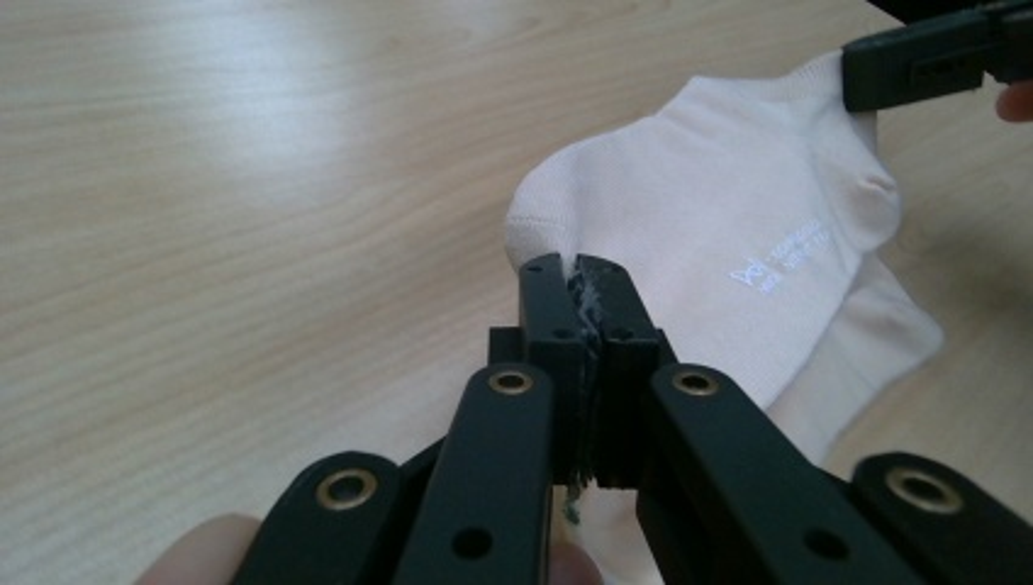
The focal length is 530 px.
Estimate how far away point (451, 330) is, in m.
0.17
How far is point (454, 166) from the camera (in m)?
0.22
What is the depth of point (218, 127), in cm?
20.5
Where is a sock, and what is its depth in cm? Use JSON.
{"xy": [729, 196], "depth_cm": 14.9}
